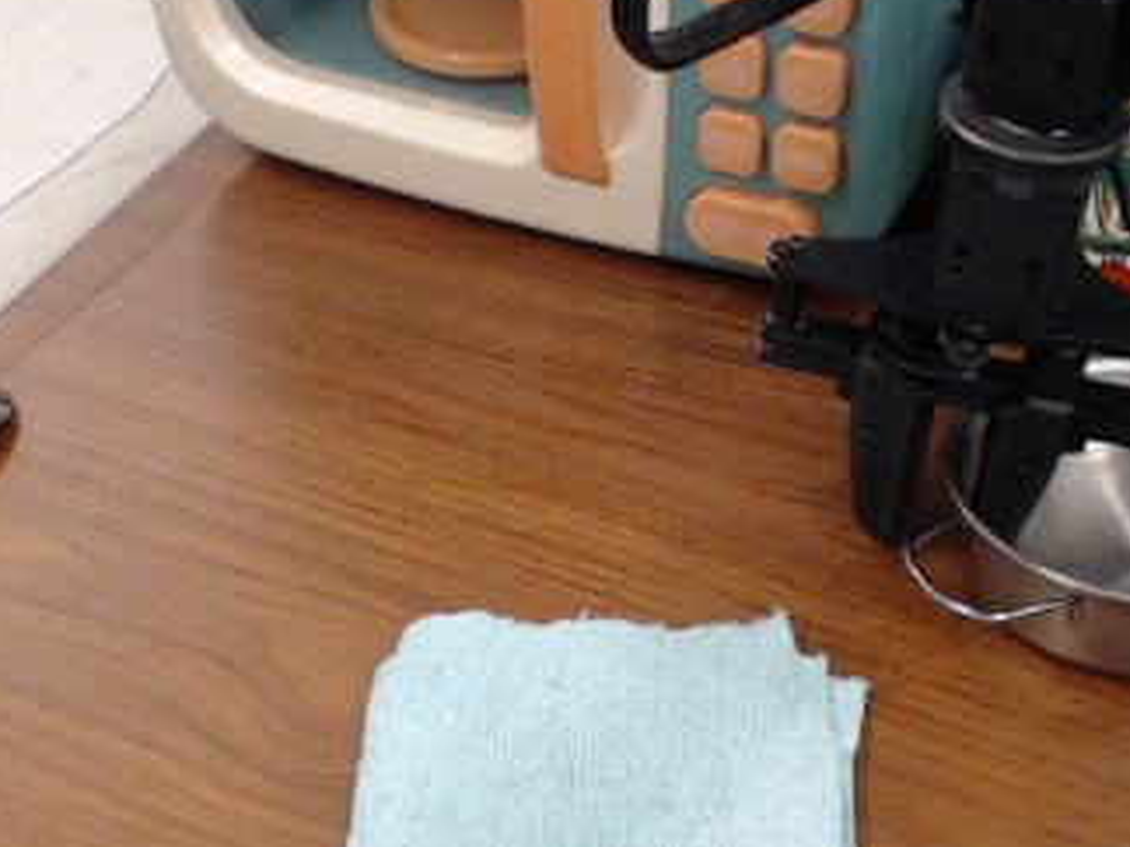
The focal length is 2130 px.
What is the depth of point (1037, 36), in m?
0.427
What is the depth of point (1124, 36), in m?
0.429
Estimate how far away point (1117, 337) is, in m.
0.466
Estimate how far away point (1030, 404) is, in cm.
48.8
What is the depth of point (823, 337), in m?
0.494
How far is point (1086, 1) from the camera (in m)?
0.417
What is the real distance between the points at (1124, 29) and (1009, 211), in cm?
4.3
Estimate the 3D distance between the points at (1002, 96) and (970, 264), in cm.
3.8
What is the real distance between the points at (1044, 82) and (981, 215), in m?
0.033
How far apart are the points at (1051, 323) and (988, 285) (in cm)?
1.6
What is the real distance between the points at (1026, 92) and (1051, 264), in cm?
3.9
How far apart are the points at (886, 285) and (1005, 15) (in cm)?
6.8
